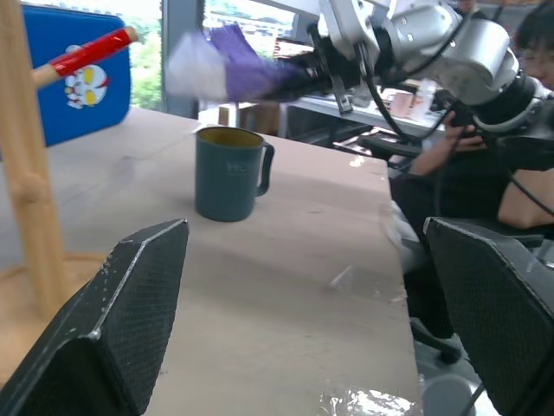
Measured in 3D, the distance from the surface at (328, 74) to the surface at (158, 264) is 273 mm.
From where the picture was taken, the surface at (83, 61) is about 172 mm away.
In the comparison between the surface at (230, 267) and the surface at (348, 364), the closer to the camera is the surface at (348, 364).
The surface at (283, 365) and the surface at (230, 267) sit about 111 mm from each other.
